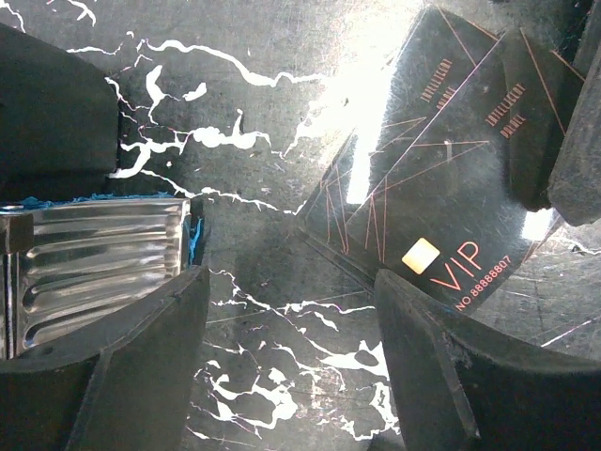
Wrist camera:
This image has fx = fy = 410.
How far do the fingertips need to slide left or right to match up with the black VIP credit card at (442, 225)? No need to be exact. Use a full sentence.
Seen from the wrist camera, the black VIP credit card at (442, 225) is offset from the fingertips by 2 inches right.

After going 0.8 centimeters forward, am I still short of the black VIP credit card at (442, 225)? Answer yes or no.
Yes

